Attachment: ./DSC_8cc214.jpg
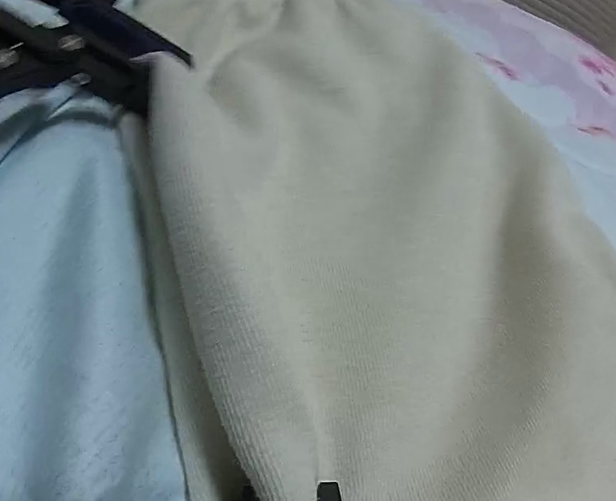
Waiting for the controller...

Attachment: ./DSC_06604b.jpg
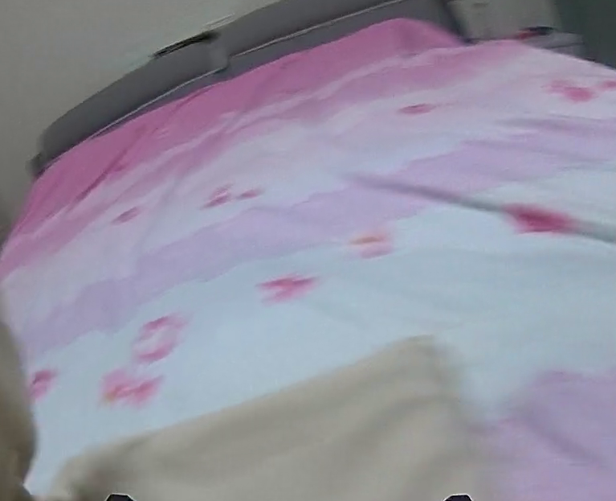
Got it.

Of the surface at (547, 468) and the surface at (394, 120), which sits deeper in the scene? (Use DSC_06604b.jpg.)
the surface at (394, 120)
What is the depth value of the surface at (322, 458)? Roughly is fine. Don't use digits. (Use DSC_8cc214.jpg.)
eleven centimetres
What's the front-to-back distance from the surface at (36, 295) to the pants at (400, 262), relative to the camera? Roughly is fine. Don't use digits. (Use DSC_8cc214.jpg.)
four centimetres
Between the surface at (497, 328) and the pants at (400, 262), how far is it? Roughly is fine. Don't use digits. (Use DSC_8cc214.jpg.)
four centimetres
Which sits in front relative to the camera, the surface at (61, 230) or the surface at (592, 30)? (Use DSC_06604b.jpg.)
the surface at (61, 230)
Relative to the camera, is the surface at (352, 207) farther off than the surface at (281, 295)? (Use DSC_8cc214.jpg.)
yes
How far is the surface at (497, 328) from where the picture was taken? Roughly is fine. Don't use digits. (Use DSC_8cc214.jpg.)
fifteen centimetres
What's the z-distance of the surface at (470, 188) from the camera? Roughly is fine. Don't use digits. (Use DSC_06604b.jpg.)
fifty-one centimetres
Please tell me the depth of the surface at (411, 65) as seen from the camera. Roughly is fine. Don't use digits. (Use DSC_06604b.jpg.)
one hundred eleven centimetres
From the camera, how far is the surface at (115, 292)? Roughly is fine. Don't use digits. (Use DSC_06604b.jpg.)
sixty-three centimetres
